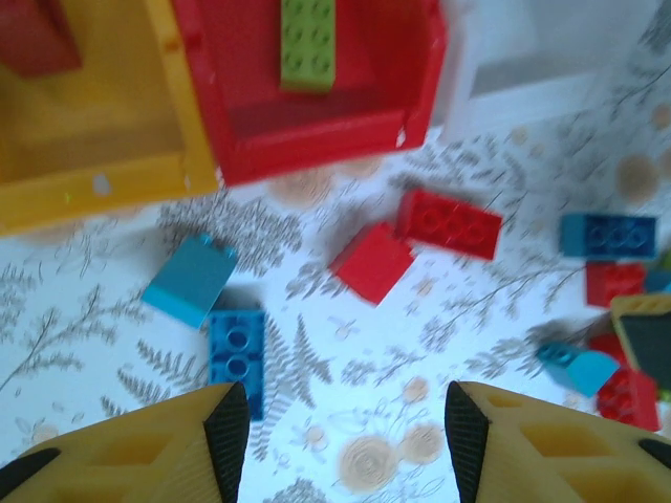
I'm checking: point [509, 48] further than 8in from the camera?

yes

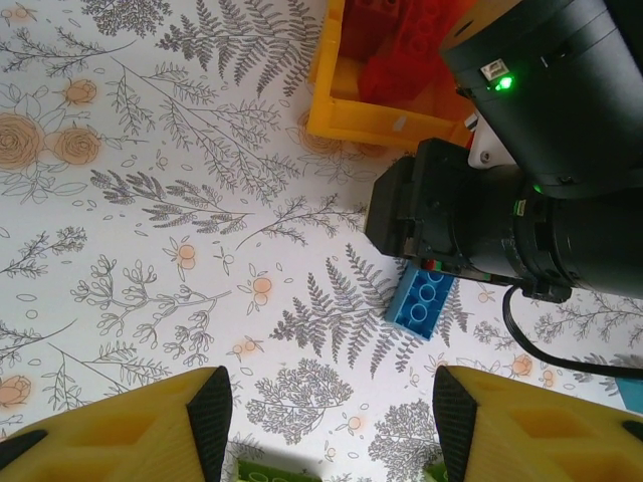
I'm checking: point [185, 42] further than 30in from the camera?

no

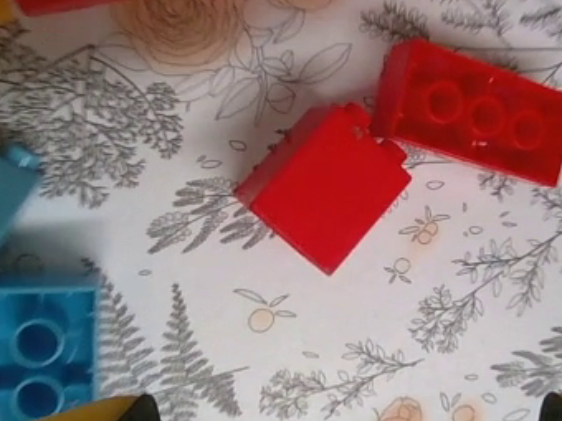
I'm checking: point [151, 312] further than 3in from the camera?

yes

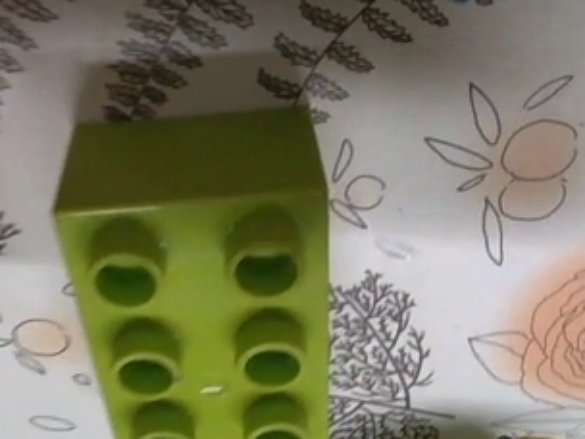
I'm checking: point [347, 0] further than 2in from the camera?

yes

